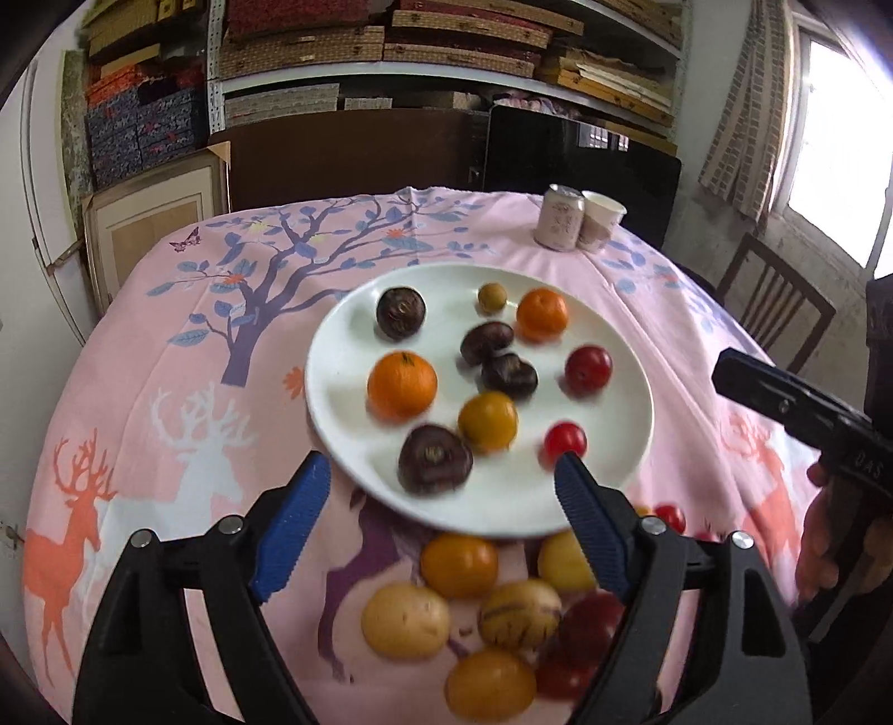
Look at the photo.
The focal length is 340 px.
1. how wide would u say the dark fruit at pixel (435, 462) is
Answer in mm.
41 millimeters
2. How far into the scene is the cherry tomato at pixel (587, 368), counting from the camera? Answer in mm.
243 millimeters
3. Distance of the round white plate from the lens? Answer in mm.
191 millimeters
